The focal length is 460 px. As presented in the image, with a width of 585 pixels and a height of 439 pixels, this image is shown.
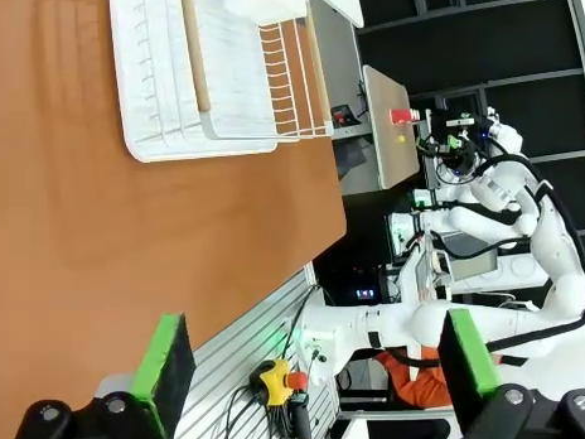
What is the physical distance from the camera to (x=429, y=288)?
2.730 m

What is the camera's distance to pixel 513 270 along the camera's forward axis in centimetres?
418.4

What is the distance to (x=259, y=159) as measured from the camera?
867 mm

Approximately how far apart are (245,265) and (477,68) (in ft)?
14.594

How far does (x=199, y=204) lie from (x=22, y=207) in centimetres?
31.0

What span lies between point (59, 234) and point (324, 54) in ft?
12.193

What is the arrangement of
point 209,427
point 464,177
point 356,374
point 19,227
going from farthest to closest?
point 356,374, point 464,177, point 209,427, point 19,227

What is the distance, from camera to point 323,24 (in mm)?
3894

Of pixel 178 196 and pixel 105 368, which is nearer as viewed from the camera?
pixel 105 368

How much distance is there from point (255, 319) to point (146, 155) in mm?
495

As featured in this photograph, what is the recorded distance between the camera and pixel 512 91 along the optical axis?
13.863 feet

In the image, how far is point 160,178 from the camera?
60.7cm

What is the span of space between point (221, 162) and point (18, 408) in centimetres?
49.8

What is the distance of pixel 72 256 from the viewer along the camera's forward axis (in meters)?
0.456

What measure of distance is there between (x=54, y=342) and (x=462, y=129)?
3.691 feet

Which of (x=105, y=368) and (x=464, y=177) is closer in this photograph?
(x=105, y=368)

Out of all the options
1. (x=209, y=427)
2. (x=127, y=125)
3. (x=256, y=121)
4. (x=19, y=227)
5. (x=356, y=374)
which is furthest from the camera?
(x=356, y=374)

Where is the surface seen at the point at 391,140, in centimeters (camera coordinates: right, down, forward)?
(51.1, -40.6, 230.4)

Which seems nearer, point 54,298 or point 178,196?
point 54,298

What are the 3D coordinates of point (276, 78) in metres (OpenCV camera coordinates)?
(-0.036, -0.309, 0.975)

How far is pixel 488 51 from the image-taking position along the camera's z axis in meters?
4.281

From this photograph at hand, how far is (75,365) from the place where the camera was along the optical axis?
0.436m

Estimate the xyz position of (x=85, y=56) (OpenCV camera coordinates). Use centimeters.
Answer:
(-25.3, -19.4, 49.0)
